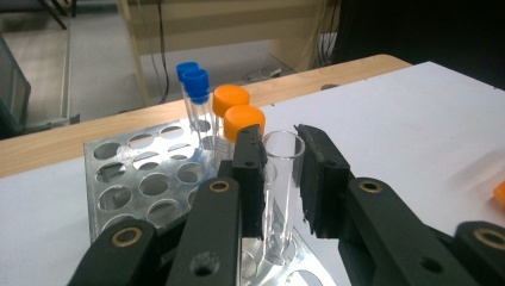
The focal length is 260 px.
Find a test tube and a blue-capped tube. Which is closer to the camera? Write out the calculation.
Test tube: pixel (285, 197), depth ≈ 9.4 cm
Blue-capped tube: pixel (195, 76), depth ≈ 16.6 cm
Depths: 9.4 < 16.6
Closer: test tube
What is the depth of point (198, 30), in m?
1.423
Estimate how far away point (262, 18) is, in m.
1.563
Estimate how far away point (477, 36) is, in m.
0.962
